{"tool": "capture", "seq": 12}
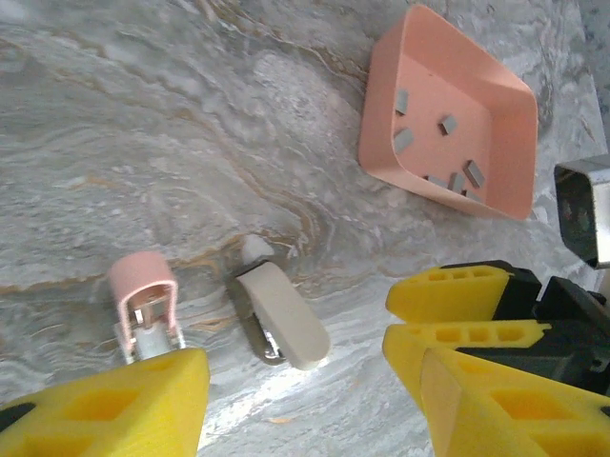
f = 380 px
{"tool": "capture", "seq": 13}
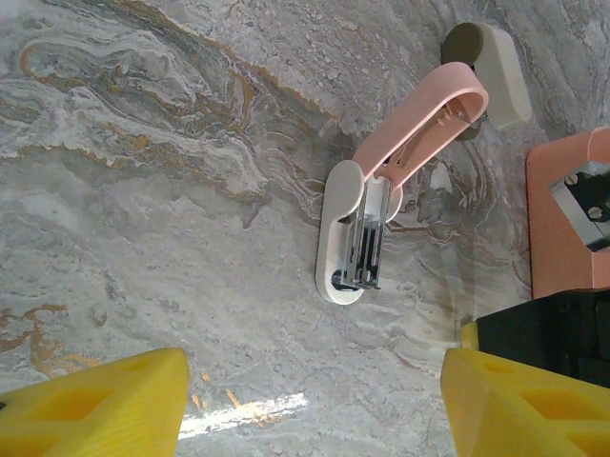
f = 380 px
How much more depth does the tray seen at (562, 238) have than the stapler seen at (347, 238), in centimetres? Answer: 9.7
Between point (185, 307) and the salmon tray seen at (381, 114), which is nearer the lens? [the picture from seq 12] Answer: point (185, 307)
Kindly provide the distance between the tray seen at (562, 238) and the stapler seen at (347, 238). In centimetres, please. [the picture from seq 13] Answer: 19.4
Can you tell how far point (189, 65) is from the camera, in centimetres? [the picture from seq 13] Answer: 14.3
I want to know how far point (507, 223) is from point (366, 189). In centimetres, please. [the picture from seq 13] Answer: 16.6
